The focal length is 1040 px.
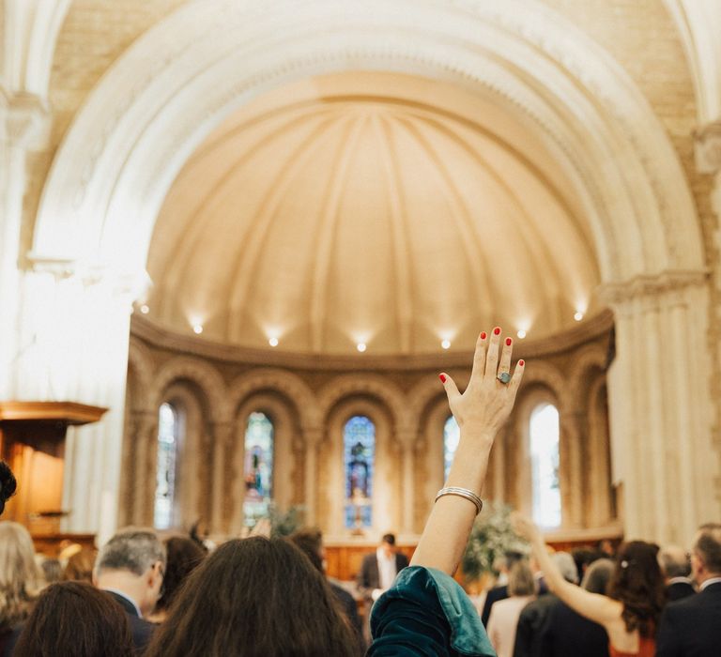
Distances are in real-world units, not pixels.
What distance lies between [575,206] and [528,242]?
6.44ft

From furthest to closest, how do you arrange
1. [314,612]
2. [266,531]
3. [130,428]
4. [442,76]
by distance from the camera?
1. [130,428]
2. [442,76]
3. [266,531]
4. [314,612]

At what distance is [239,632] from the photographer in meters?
1.34

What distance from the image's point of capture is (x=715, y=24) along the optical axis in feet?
38.2

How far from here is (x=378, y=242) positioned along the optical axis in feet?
63.8

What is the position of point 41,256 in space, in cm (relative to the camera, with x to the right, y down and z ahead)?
(-345, -78, 1123)

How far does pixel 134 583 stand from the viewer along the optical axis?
3.38m

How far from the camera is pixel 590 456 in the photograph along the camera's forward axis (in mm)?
17953

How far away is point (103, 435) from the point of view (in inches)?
448

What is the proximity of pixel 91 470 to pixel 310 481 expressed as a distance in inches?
339

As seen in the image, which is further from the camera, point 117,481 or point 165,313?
point 165,313

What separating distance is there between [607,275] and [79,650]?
1093cm

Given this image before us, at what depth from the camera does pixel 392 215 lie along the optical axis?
752 inches

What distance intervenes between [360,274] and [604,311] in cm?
493

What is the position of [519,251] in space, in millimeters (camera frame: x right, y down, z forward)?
(2868, -1396, 18719)

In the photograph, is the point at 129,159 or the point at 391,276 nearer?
the point at 129,159

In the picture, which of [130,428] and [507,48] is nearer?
[507,48]

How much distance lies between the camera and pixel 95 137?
1182 centimetres

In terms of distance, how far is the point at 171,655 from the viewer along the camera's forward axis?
4.55 ft

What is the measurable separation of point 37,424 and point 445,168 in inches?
397

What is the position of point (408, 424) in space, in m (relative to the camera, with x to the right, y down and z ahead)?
(0.92, 1.83, 19.77)

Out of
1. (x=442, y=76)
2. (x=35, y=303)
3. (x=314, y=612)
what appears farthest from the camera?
(x=442, y=76)

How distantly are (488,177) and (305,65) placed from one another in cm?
597
